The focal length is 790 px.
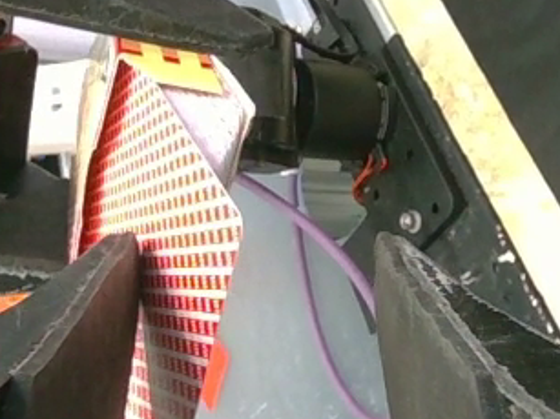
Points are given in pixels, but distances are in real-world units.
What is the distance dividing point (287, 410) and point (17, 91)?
0.424 m

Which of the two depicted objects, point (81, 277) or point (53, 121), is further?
point (53, 121)

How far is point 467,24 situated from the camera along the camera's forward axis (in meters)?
0.455

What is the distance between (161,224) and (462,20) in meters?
0.357

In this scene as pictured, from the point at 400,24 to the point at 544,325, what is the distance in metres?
0.214

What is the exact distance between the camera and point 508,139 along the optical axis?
0.428 m

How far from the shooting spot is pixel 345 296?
1.790 feet

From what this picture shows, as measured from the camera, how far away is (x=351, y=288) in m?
0.540

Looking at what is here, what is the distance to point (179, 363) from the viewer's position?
13.6 centimetres

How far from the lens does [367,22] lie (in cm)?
52.8

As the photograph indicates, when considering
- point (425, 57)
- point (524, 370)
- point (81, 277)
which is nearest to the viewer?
point (524, 370)

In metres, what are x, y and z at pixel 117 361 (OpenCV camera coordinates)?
(-0.024, 0.022, 0.117)

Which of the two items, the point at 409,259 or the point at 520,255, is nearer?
the point at 409,259

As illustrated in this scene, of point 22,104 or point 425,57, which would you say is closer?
point 22,104

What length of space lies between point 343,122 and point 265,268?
192 millimetres

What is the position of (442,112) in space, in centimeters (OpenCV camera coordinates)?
(9.7, -5.9, 47.4)

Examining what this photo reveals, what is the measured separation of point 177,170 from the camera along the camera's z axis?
5.62 inches

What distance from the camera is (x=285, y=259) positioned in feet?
2.011

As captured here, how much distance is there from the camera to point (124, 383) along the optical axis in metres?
0.122

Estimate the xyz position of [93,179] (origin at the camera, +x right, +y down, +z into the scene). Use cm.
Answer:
(-4.2, -0.7, 17.8)

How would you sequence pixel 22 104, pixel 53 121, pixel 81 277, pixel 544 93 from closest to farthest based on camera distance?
pixel 81 277 < pixel 22 104 < pixel 544 93 < pixel 53 121

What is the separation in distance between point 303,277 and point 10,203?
38.0 centimetres
